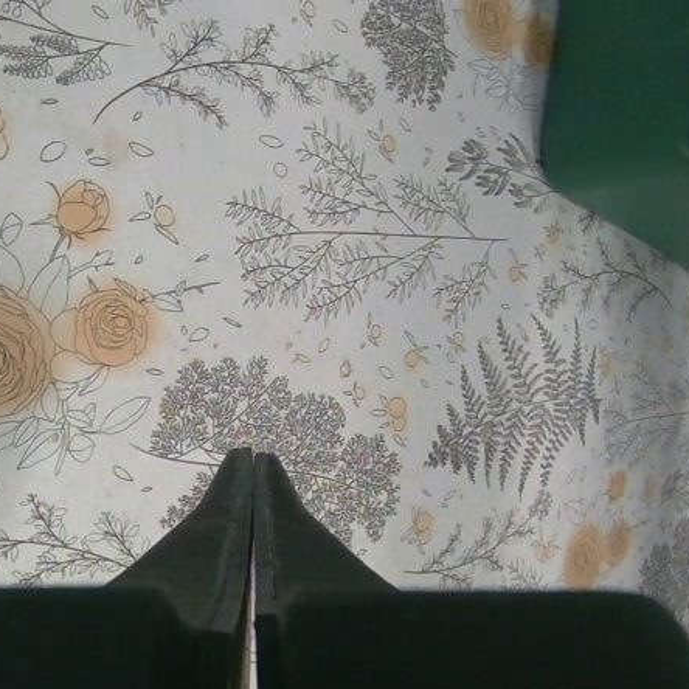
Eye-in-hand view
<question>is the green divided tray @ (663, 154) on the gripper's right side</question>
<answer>yes</answer>
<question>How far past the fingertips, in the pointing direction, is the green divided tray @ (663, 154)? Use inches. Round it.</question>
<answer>About 7 inches along the axis.</answer>
